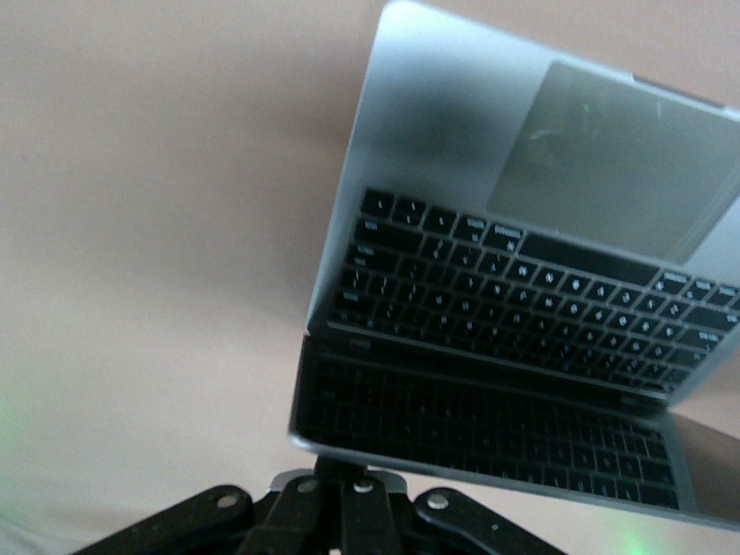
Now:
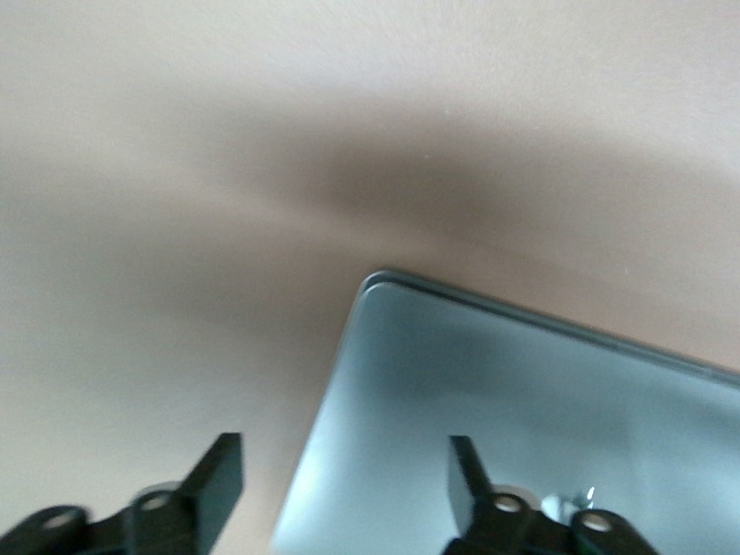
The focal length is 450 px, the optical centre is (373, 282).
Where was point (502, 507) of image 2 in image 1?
on the gripper
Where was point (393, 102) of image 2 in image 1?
out of view
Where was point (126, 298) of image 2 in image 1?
[155, 54]
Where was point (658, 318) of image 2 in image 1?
[675, 51]
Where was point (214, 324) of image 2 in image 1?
[239, 80]
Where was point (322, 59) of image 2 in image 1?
out of view
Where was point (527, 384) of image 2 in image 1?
[541, 134]
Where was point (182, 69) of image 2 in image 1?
out of view
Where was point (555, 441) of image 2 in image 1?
[568, 201]
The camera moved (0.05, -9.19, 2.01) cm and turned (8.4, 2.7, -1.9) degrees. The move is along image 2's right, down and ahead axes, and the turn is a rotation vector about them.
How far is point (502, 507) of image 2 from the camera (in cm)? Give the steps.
Same point in image 1: it moves with the camera, so can't triangulate
Depth by eye ≈ 10.8 cm
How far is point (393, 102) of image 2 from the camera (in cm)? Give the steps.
Same point in image 1: out of view, so can't triangulate
Depth by eye ≈ 17.2 cm
